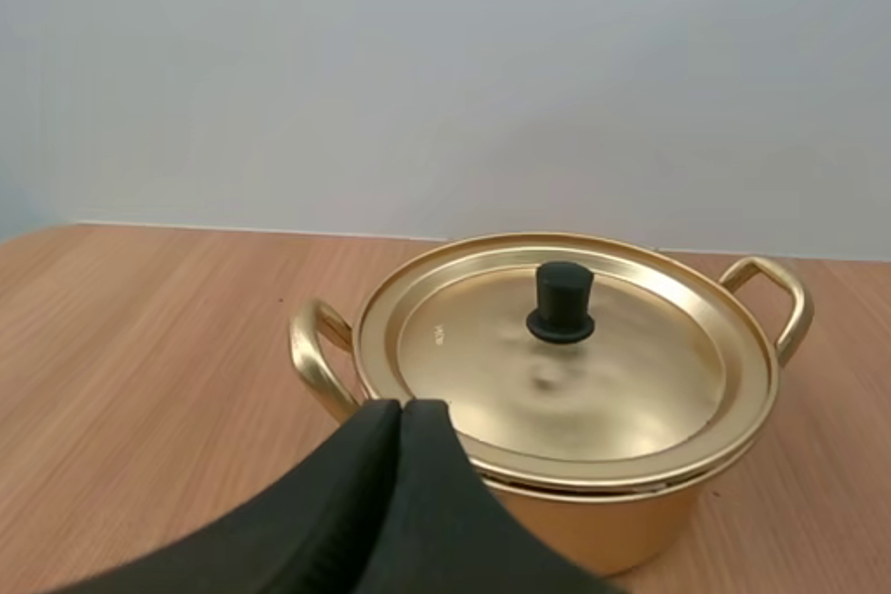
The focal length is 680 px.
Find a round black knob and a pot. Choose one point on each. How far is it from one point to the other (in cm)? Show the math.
Round black knob: at (560, 320), depth ~ 26.7 cm
Pot: at (607, 374), depth ~ 25.2 cm
Gap across the image ~ 2.4 cm
Depth gap = 26.7 - 25.2 = 1.5 cm
Total distance = sqrt(gap across the image**2 + depth gap**2) = sqrt(2.4**2 + 1.5**2) = 2.8 cm
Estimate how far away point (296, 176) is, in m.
0.484
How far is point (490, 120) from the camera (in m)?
0.458
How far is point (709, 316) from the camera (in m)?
0.293
